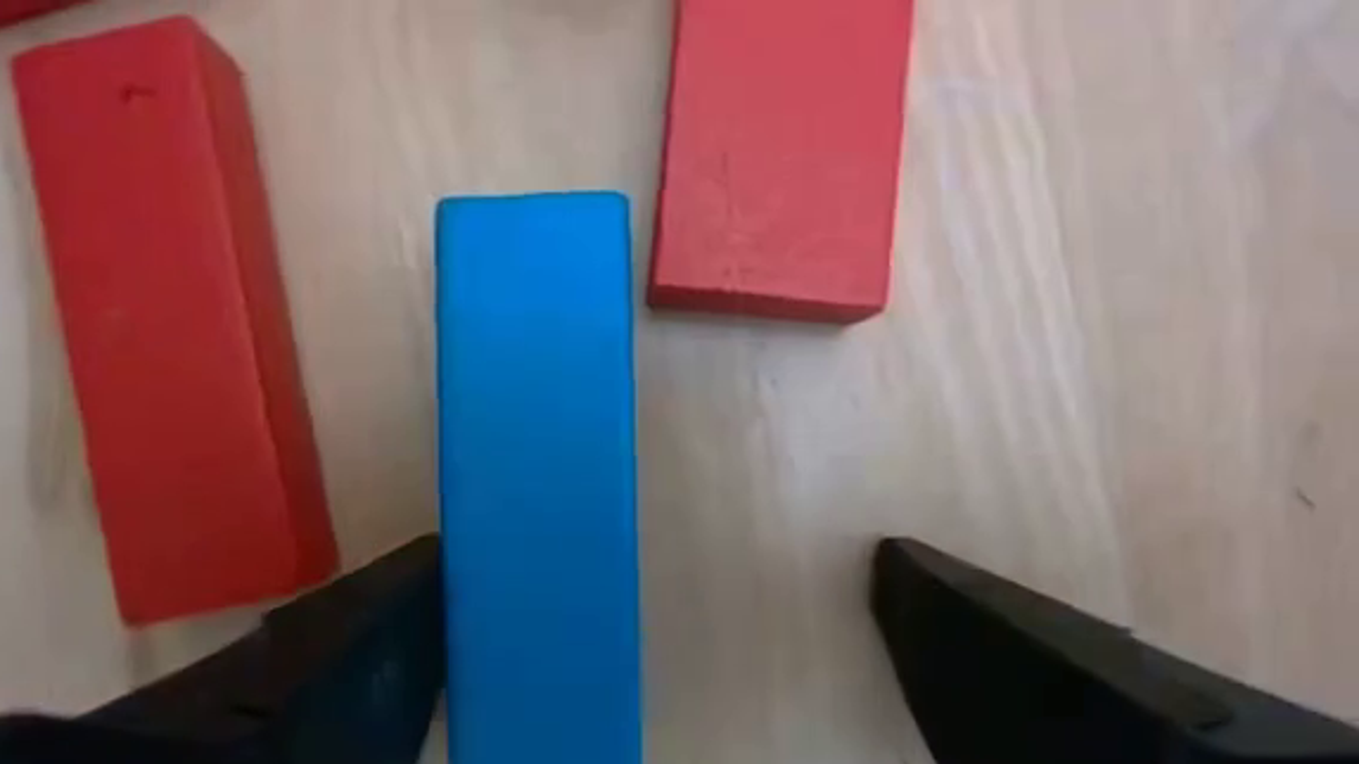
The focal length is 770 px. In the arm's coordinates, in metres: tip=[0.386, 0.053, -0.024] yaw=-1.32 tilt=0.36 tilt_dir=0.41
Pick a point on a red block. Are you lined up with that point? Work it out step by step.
Red block: at (171, 440)
Spot straight below the gripper: (678, 562)
Gap right in the image: about -0.058 m
Gap up in the image: about 0.018 m
Image right, in the arm's axes = (cos(yaw), sin(yaw)) = (cos(-1.32), sin(-1.32)) = (0.248, -0.969)
Image up, in the arm's axes = (-sin(yaw), cos(yaw)) = (0.969, 0.248)
Move = gap right * image right + gap up * image up = -0.058 * (0.248, -0.969) + 0.018 * (0.969, 0.248) = (0.003, 0.061) m
New position = tip + move = (0.386, 0.053) + (0.003, 0.061) = (0.389, 0.114) m
Distance to move = sqrt(0.003^2 + 0.061^2) = 0.061 m
Lined up (within 0.02 m)? 0.061 >= 0.02, so no
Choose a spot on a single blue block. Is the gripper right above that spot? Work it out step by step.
Single blue block: at (532, 485)
Spot straight below the gripper: (678, 562)
Gap right in the image: about -0.015 m
Gap up in the image: about 0.013 m
Image right, in the arm's axes = (cos(yaw), sin(yaw)) = (cos(-1.32), sin(-1.32)) = (0.248, -0.969)
Image up, in the arm's axes = (-sin(yaw), cos(yaw)) = (0.969, 0.248)
Move = gap right * image right + gap up * image up = -0.015 * (0.248, -0.969) + 0.013 * (0.969, 0.248) = (0.009, 0.018) m
New position = tip + move = (0.386, 0.053) + (0.009, 0.018) = (0.395, 0.071) m
Distance to move = sqrt(0.009^2 + 0.018^2) = 0.02012 m
Lined up (within 0.02 m)? 0.02012 >= 0.02, so no
